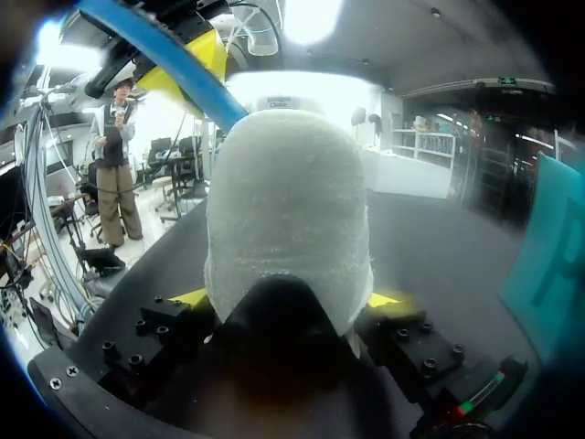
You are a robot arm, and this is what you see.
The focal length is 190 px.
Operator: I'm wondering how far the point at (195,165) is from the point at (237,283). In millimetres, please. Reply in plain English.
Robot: distance from the point at (237,283) to the point at (195,165) is roughly 2453 millimeters
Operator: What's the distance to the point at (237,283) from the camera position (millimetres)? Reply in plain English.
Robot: The point at (237,283) appears at a camera distance of 71 millimeters.
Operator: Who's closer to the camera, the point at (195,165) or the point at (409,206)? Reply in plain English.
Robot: In the depth comparison of the point at (195,165) and the point at (409,206), the closer one is the point at (409,206).
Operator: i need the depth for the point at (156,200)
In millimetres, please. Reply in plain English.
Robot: From the lens, the point at (156,200) is about 2876 millimeters away.
